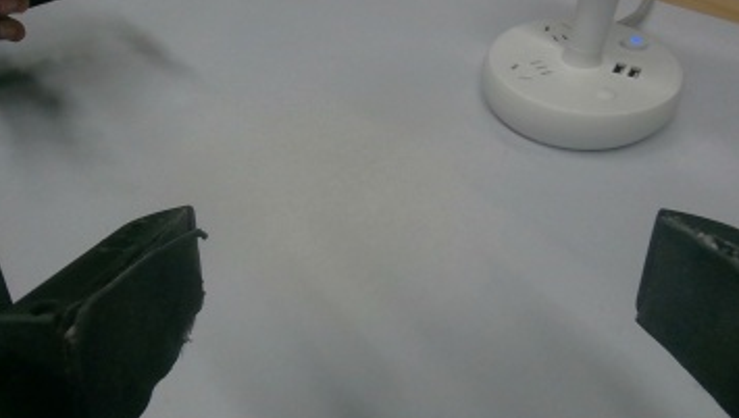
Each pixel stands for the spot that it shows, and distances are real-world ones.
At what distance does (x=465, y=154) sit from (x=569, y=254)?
0.282ft

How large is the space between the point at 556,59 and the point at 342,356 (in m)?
0.22

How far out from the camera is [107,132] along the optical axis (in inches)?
12.36

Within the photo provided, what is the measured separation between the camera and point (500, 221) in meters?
0.24

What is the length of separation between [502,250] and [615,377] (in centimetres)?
7.2

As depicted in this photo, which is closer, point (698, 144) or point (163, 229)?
point (163, 229)

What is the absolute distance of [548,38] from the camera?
30.1cm

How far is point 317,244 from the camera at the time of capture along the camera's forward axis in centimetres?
23.7

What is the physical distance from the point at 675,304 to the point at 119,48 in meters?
0.44

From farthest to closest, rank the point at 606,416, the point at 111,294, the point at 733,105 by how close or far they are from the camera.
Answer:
the point at 733,105 → the point at 606,416 → the point at 111,294

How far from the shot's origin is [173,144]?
30.0 centimetres

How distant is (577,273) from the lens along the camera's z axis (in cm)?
21.4

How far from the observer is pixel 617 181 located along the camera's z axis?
0.822 feet

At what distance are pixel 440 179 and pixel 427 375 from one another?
0.12 m

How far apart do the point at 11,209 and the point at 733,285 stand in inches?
13.26

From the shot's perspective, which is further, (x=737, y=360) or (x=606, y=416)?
(x=606, y=416)

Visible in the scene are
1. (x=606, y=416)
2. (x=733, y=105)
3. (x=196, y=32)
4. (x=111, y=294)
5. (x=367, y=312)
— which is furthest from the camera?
(x=196, y=32)

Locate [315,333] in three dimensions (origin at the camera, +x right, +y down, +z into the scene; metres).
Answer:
(-0.024, 0.056, 0.204)

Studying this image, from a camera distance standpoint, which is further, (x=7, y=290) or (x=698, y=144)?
(x=698, y=144)

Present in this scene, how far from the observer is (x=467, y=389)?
18.3 centimetres

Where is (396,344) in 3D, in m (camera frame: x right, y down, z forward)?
(0.012, 0.059, 0.198)

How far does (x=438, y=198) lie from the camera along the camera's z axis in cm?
25.3

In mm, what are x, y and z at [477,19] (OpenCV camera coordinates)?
(93, -163, 385)
